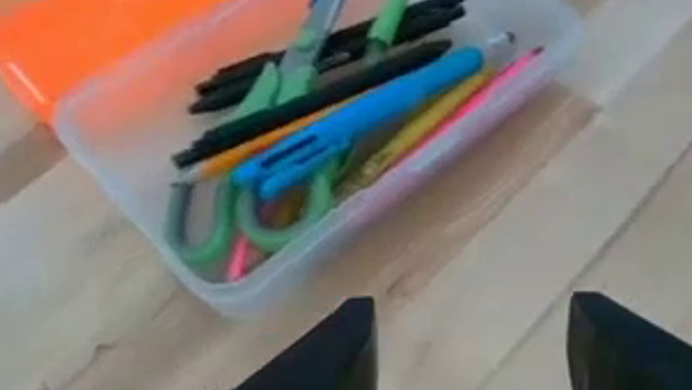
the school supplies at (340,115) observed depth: 31.0 cm
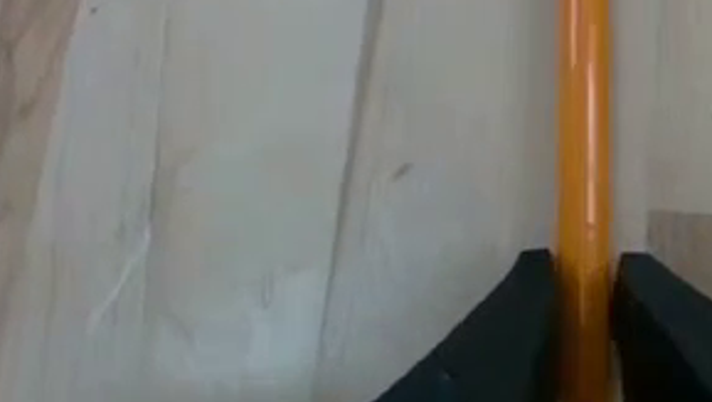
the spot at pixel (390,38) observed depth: 8.8 cm
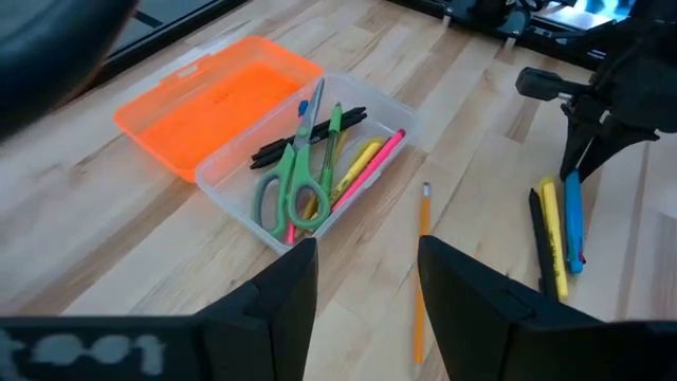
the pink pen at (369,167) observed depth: 35.1 cm
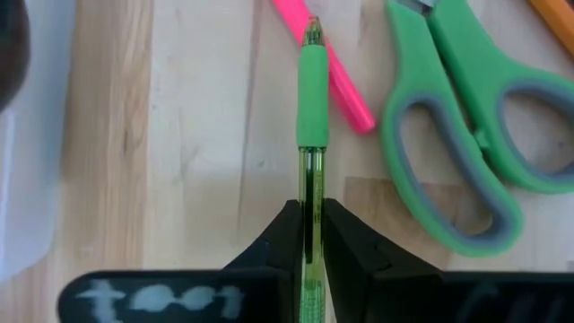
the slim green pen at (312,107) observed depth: 9.8 cm
